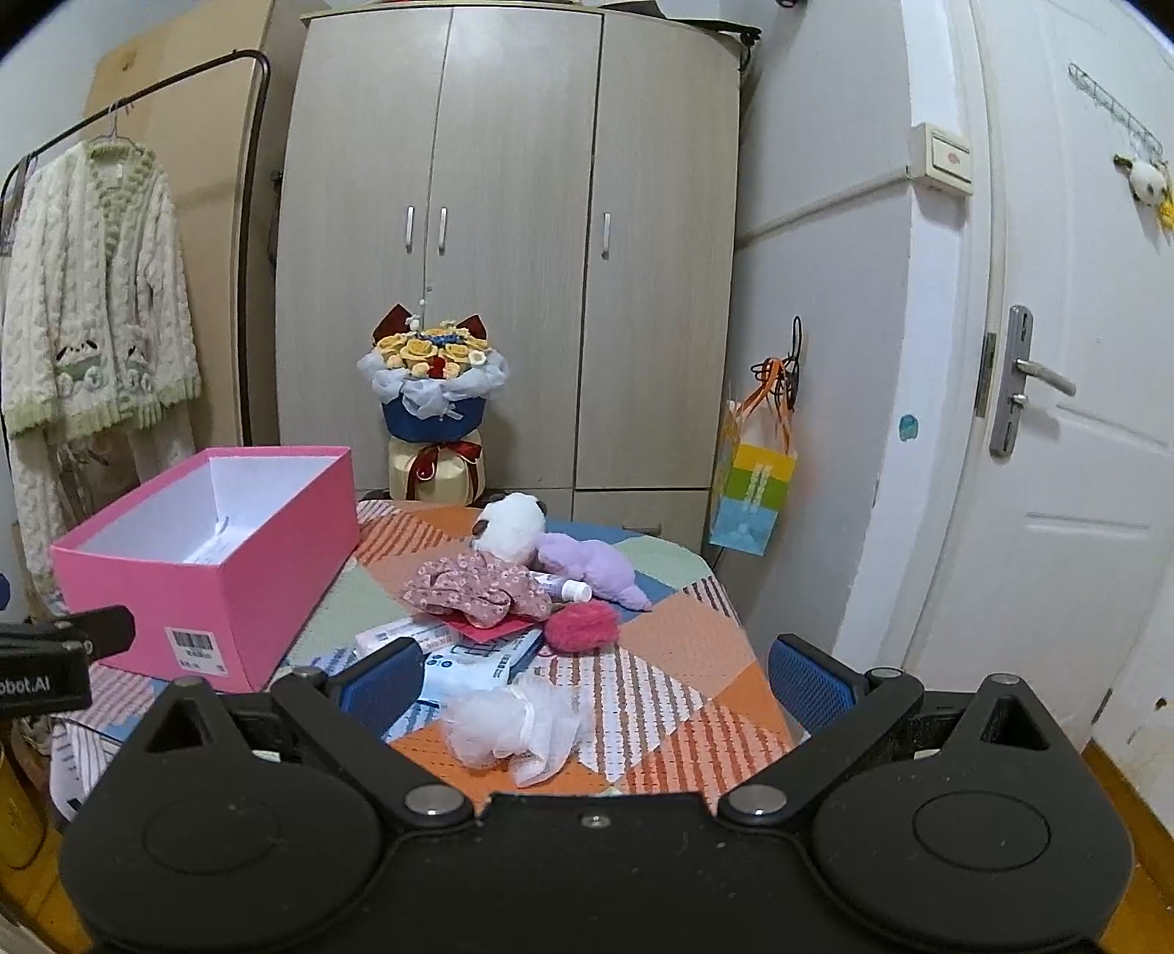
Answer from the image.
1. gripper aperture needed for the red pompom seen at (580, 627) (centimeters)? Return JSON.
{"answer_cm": 3.8}
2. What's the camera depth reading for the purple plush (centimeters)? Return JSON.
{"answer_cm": 52.5}
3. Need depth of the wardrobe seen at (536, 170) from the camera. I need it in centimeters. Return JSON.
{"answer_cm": 101.5}
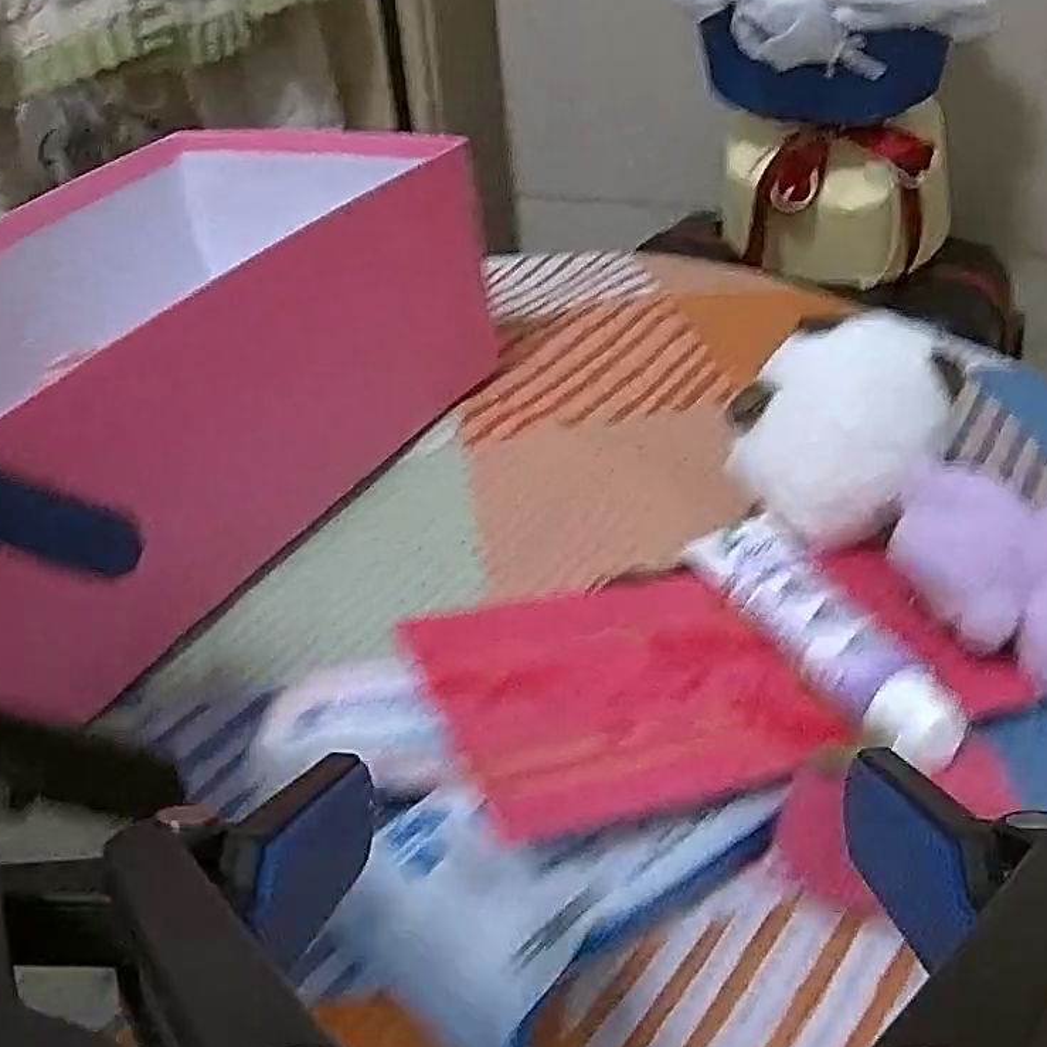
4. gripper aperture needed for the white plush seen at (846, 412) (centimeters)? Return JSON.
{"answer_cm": 8.2}
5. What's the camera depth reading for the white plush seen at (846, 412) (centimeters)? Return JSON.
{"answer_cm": 33.8}
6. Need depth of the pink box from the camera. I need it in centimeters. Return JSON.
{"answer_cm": 32.5}
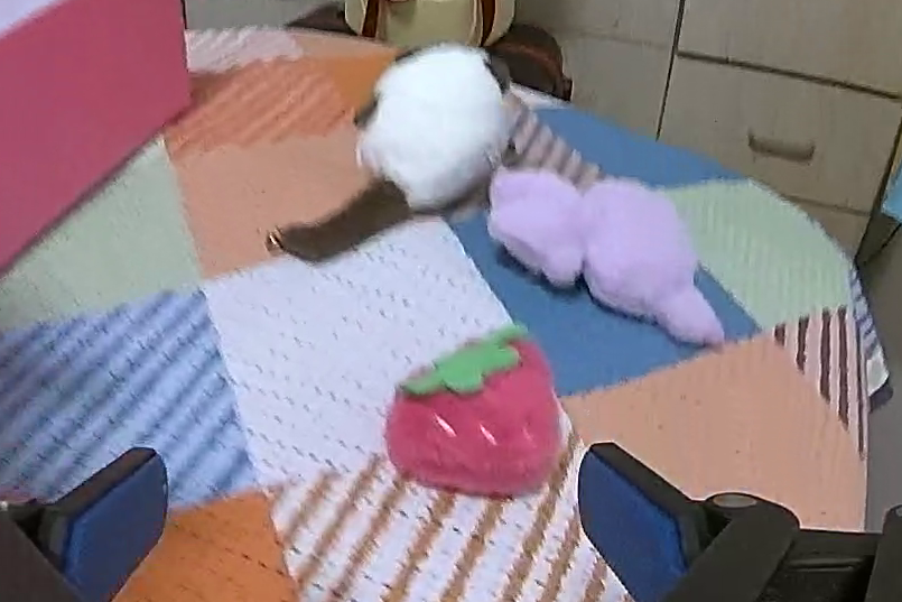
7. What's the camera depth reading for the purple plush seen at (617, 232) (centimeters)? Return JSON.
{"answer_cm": 36.1}
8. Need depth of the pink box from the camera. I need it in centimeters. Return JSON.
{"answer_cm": 35.8}
